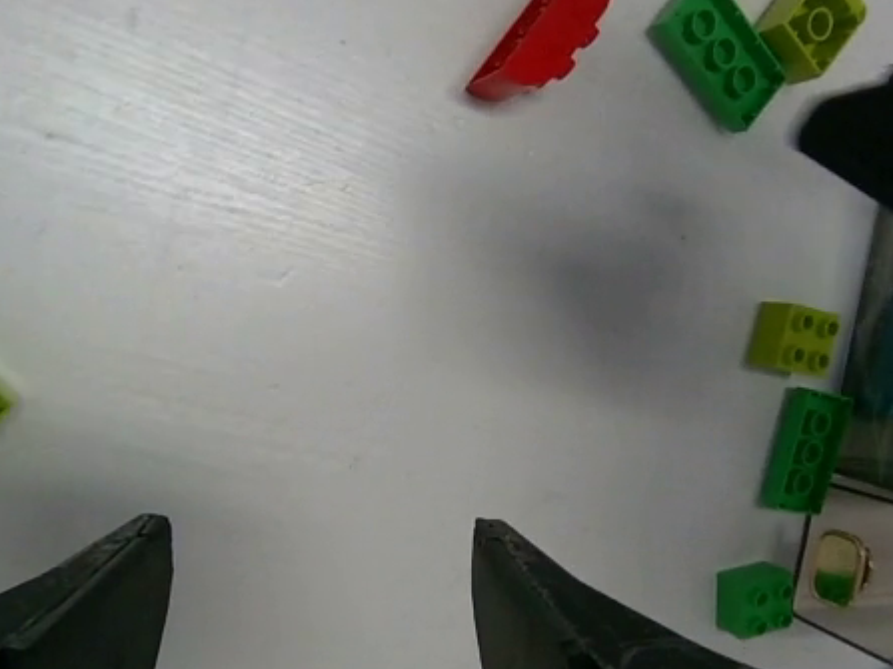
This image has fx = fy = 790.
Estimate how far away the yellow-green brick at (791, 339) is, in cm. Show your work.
Real span ≈ 3.9 cm
Opposite edges: (753, 330), (833, 349)
Span in pixels = √((833 - 753)² + (349 - 330)²) = 82 px
Depth = focal length × real span / span in pixels = 790 × 3.9 / 82 = 37.6 cm
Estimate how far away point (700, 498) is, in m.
0.400
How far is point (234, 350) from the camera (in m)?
0.316
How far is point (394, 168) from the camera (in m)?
0.320
